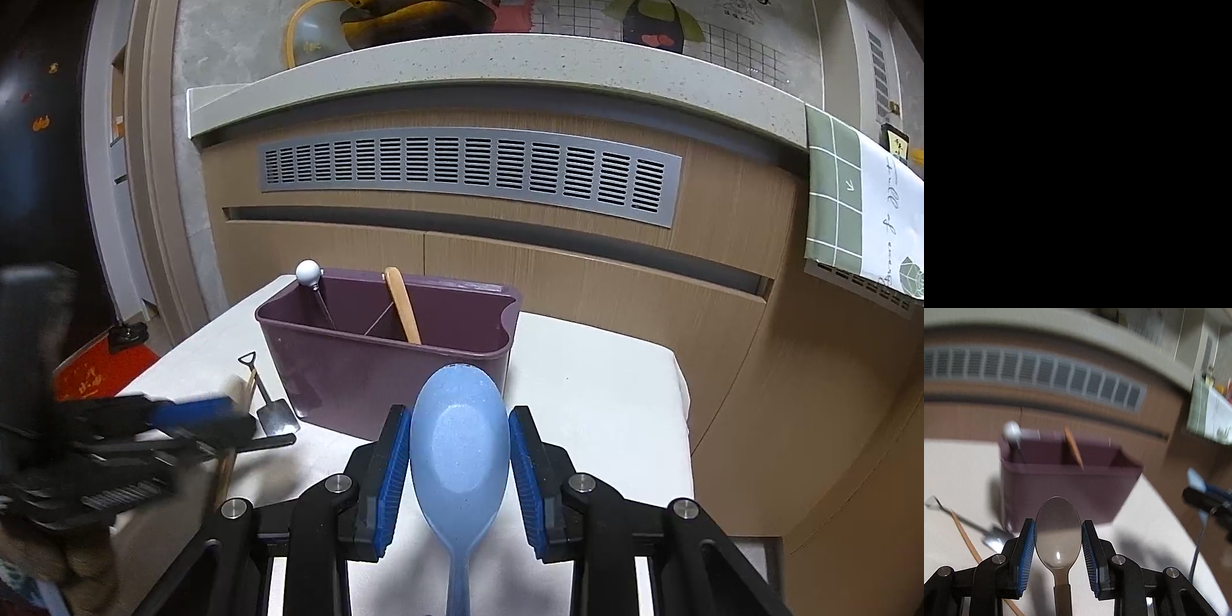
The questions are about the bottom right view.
Operator: Distance of the wooden chopstick at [968, 540] from the lens? (in millimetres) Reply in plain English.
Robot: Depth: 176 millimetres.
Operator: How far does the translucent grey spoon at [1059, 537] lie from the point of view of this shot? (in millimetres) Reply in plain English.
Robot: Somewhere near 121 millimetres.
Operator: Could you estimate how far the caddy at [1072, 489] is from the camera? (in millimetres) Reply in plain English.
Robot: Estimated at 204 millimetres.
